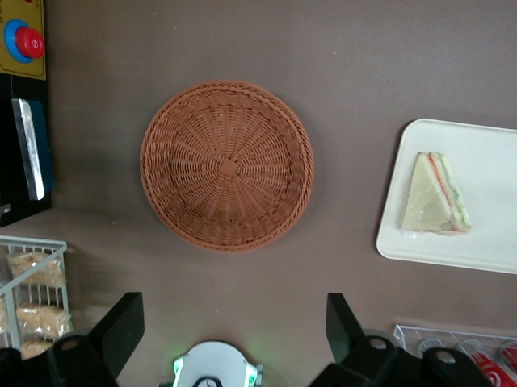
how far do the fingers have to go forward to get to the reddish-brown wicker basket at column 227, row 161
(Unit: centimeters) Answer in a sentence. Ignoring sideways offset, the reddish-brown wicker basket at column 227, row 161 is ahead of the fingertips along the gripper's pointing direction by 41.3 centimeters.
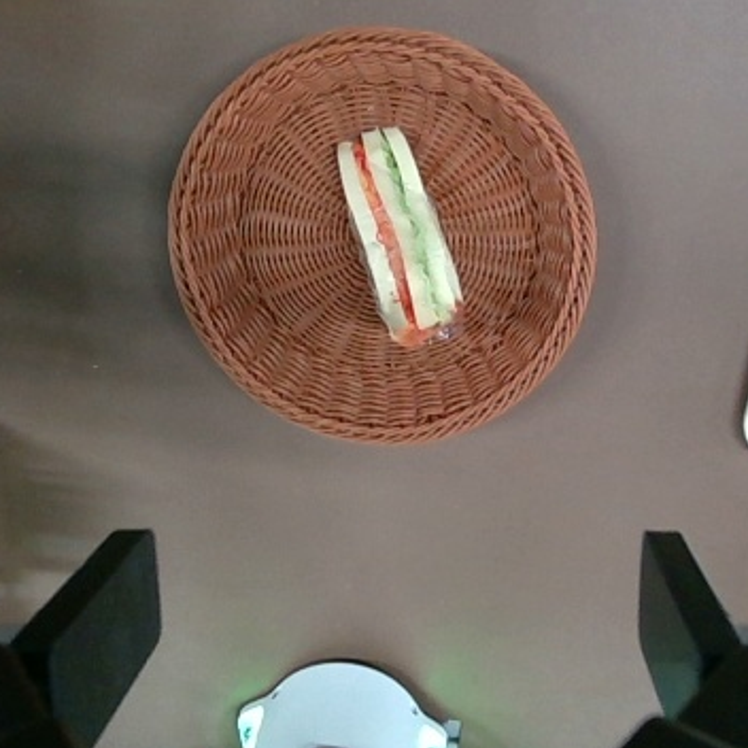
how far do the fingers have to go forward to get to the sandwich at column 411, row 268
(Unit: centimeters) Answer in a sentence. Ignoring sideways offset, the sandwich at column 411, row 268 is ahead of the fingertips along the gripper's pointing direction by 35.4 centimeters.
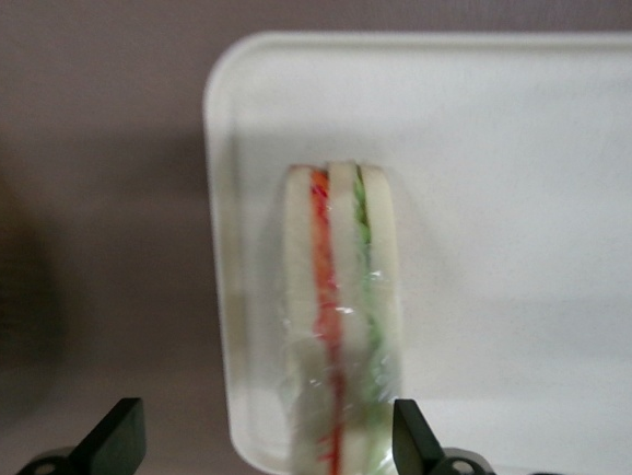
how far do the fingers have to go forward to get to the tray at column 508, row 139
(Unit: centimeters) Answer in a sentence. Ignoring sideways offset, the tray at column 508, row 139 is ahead of the fingertips along the gripper's pointing direction by 4.8 centimeters.
